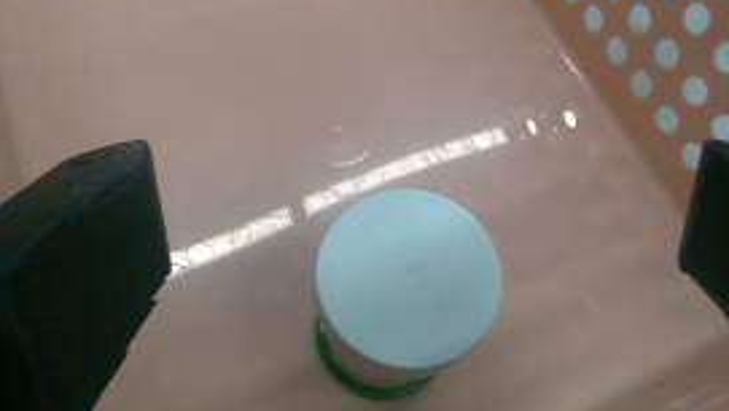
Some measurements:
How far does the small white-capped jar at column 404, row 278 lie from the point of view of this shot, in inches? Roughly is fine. 5 inches.
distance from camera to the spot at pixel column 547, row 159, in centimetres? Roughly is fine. Estimated at 20 centimetres.
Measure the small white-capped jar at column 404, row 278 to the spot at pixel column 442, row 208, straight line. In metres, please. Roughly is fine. Close to 0.02 metres.
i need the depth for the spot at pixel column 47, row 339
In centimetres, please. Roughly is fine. About 7 centimetres from the camera.
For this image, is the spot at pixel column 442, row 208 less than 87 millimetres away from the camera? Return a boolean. false
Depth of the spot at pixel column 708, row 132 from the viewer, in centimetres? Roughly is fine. The spot at pixel column 708, row 132 sits about 17 centimetres away.
